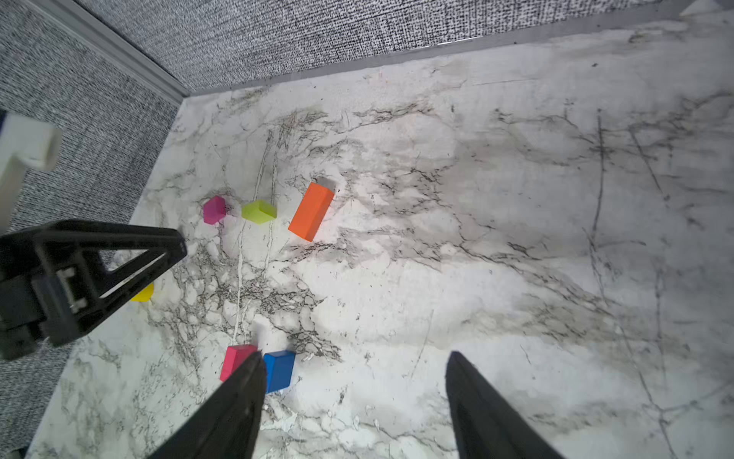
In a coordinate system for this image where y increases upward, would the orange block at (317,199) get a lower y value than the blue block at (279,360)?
No.

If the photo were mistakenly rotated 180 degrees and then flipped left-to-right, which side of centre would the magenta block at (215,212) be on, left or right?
Left.

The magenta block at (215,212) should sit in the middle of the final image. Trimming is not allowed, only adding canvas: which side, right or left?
Left.

